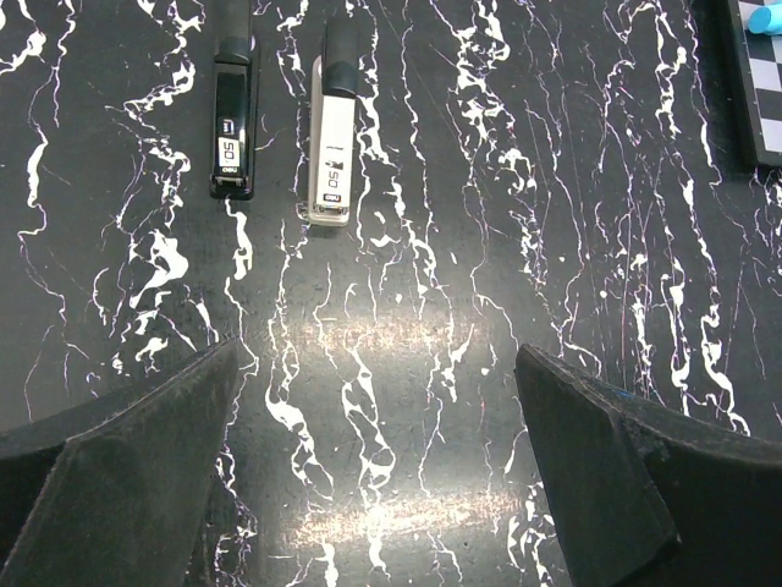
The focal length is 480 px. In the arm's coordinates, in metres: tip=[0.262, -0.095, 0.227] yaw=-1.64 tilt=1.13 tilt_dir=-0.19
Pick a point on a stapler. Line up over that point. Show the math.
Stapler: pixel (332, 135)
Going straight down, the gripper lands at: (306, 390)
Offset right in the picture ≈ 0.007 m
Offset up in the picture ≈ 0.180 m
Picture right, in the arm's axes = (cos(yaw), sin(yaw)) = (cos(-1.64), sin(-1.64)) = (-0.069, -0.998)
Picture up, in the arm's axes = (-sin(yaw), cos(yaw)) = (0.998, -0.069)
Move = offset right × picture right + offset up × picture up = 0.007 × (-0.069, -0.998) + 0.180 × (0.998, -0.069) = (0.179, -0.019) m
New position = tip + move = (0.262, -0.095) + (0.179, -0.019) = (0.441, -0.114) m
Length of the move = √(0.179² + (-0.019)²) = 0.180 m
Lined up already (within 0.02 m)? 0.180 ≥ 0.02, so no
